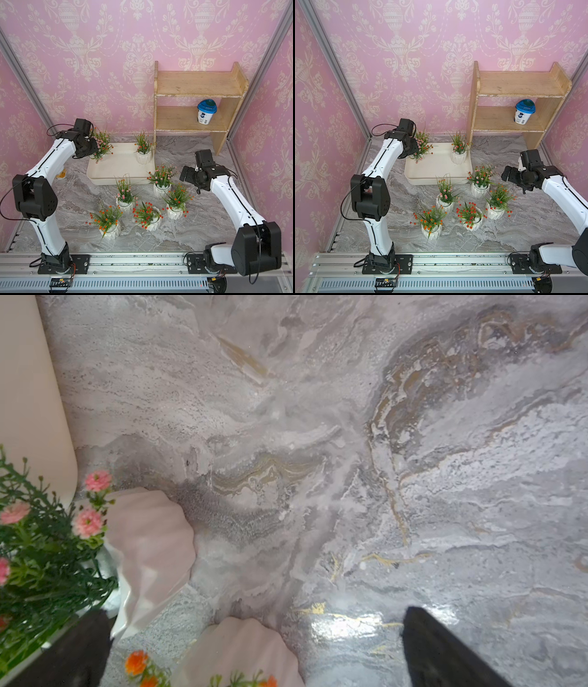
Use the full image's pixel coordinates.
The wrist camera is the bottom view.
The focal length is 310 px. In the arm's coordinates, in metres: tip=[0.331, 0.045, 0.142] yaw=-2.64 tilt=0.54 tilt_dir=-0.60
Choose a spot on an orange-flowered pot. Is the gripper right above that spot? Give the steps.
Orange-flowered pot: at (240, 652)
Where the gripper would land: (301, 530)
Offset right in the picture ≈ -0.035 m
Offset up in the picture ≈ -0.065 m
Picture right, in the arm's axes = (cos(yaw), sin(yaw)) = (cos(-2.64), sin(-2.64)) = (-0.877, -0.481)
Picture up, in the arm's axes = (-sin(yaw), cos(yaw)) = (0.481, -0.877)
Move = offset right × picture right + offset up × picture up = -0.035 × (-0.877, -0.481) + (-0.065) × (0.481, -0.877) = (-0.001, 0.074) m
New position = tip + move = (0.331, 0.045) + (-0.001, 0.074) = (0.330, 0.119) m
Length of the move = √((-0.001)² + 0.074²) = 0.074 m
Lined up (within 0.02 m)? 0.074 ≥ 0.02, so no
